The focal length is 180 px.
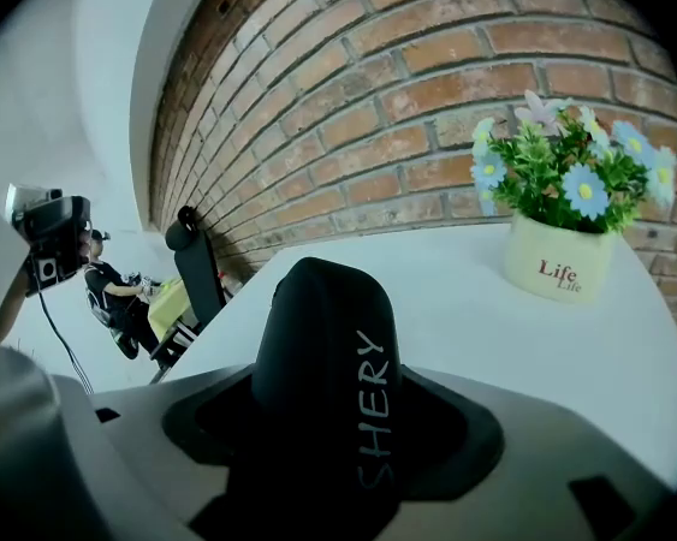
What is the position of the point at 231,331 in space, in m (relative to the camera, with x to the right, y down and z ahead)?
(-0.226, 0.128, 0.335)

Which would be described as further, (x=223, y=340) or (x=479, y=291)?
(x=223, y=340)

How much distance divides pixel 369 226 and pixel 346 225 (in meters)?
0.057

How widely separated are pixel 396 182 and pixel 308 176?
7.50 inches

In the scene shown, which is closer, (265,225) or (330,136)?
(330,136)

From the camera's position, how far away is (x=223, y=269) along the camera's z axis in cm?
111.1

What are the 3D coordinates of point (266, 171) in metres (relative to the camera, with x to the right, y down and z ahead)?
(-0.181, -0.257, 0.415)

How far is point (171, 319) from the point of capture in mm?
1015

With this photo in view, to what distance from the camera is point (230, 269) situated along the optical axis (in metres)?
1.031

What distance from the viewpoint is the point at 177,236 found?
0.735m

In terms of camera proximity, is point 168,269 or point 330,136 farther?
point 168,269

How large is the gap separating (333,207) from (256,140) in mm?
252

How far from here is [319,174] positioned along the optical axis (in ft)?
1.195

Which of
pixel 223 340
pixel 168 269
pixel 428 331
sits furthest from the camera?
pixel 168 269

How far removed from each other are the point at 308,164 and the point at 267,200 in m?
0.190

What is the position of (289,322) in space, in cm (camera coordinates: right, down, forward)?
(-2.7, 2.9, 9.4)

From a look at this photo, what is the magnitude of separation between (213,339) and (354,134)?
500 millimetres

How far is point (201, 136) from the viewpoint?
41.0 centimetres

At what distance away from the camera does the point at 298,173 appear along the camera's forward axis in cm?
38.2

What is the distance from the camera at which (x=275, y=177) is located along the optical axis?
41.5 cm

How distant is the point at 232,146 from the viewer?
398mm

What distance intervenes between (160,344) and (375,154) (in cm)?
138.3

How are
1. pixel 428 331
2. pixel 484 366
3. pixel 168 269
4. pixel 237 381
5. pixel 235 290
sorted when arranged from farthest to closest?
pixel 168 269 > pixel 235 290 > pixel 428 331 > pixel 484 366 > pixel 237 381
